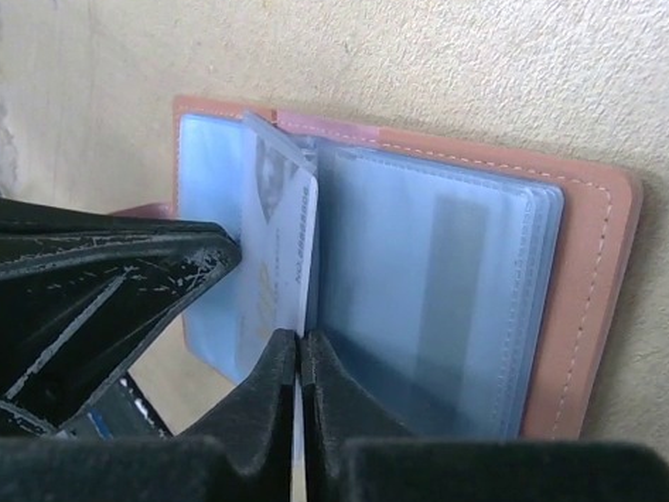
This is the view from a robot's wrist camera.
[request] Let me know the depth of point (535, 355).
A: 4.1 centimetres B: 6.8 centimetres C: 11.2 centimetres D: 2.5 centimetres
[reply] C: 11.2 centimetres
[request] If I'm looking through this camera, how far away is point (557, 437)?
A: 17.0 centimetres B: 11.5 centimetres
[reply] B: 11.5 centimetres
[request] Between point (557, 437) and point (170, 355), how far is it?
A: 18.8 centimetres B: 34.4 centimetres
[reply] A: 18.8 centimetres
[request] How much depth separates point (477, 64) from point (170, 355)?
A: 14.0 centimetres B: 29.3 centimetres
[reply] A: 14.0 centimetres
[request] Does the gap between the lens and point (344, 427) exceed 19 centimetres?
A: Yes B: No
[reply] B: No
[request] Compute the depth of point (423, 369) in camera coordinates.
A: 5.6 centimetres B: 18.8 centimetres C: 8.4 centimetres D: 12.6 centimetres
[reply] D: 12.6 centimetres
[request] camera to point (327, 270) distance pls
A: 8.3 centimetres B: 14.4 centimetres C: 4.7 centimetres
[reply] B: 14.4 centimetres
